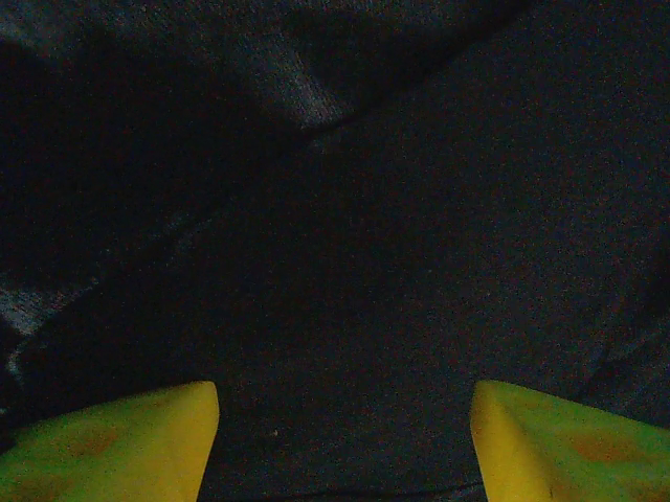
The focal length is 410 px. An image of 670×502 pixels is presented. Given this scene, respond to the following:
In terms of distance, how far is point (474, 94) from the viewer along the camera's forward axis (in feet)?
0.27

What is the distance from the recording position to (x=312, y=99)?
0.07 metres

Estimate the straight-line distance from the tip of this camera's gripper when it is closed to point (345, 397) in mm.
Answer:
11

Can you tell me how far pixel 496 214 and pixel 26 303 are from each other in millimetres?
97

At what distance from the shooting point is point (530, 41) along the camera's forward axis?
81 millimetres

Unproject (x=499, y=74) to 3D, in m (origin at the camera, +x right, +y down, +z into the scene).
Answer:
(0.033, -0.036, 0.082)

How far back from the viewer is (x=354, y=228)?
0.08 m

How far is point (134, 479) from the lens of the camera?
0.200 ft

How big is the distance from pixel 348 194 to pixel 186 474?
6.4 cm

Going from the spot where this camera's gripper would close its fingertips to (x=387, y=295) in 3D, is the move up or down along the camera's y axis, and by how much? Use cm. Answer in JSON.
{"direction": "up", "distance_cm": 2.4}

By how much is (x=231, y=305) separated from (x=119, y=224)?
2.5cm

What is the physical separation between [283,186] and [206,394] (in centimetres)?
5.1

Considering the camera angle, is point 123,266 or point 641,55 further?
point 641,55

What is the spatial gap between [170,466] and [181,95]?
2.51 inches

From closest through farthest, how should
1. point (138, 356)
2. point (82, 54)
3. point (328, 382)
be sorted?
point (82, 54) → point (138, 356) → point (328, 382)

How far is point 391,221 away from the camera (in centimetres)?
8.6

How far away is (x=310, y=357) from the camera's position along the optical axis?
0.302 feet

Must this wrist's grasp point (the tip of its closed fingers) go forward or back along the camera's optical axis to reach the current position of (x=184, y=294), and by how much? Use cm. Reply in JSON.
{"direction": "back", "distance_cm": 1.9}

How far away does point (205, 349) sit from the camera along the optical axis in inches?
3.20

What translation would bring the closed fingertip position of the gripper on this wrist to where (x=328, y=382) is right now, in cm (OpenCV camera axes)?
(-0.3, -0.2, 0.5)

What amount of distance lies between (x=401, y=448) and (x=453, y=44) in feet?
0.38

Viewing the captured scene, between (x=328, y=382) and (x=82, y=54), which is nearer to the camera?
(x=82, y=54)

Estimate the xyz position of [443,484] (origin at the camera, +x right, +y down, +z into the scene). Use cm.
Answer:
(4.3, 9.3, 16.0)

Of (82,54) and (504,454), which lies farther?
(504,454)

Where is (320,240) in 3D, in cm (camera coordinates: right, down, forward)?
(-0.3, -0.2, 8.2)

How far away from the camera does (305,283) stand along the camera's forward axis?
0.08 m

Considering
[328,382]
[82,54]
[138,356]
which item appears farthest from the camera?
[328,382]
